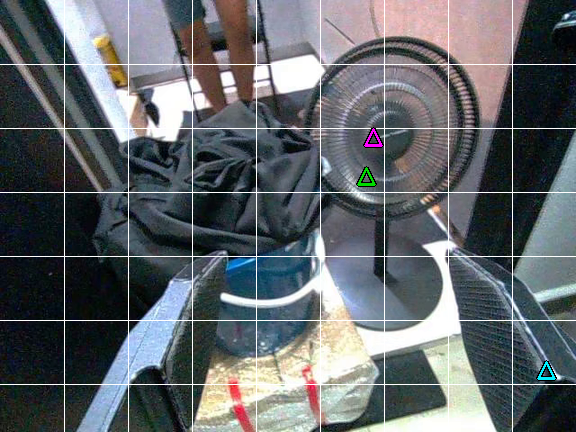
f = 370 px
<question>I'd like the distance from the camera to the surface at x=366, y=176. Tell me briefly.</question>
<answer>Measured from the camera, the surface at x=366, y=176 is 27.3 inches away.</answer>
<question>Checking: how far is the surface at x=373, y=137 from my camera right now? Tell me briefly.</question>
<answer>The surface at x=373, y=137 lies at roughly 26.3 inches from the camera.</answer>
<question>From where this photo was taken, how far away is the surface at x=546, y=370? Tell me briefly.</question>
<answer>The camera is separated from the surface at x=546, y=370 by 2.6 inches.</answer>
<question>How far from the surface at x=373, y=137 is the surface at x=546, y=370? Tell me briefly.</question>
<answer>The distance of the surface at x=546, y=370 from the surface at x=373, y=137 is about 25.0 inches.</answer>
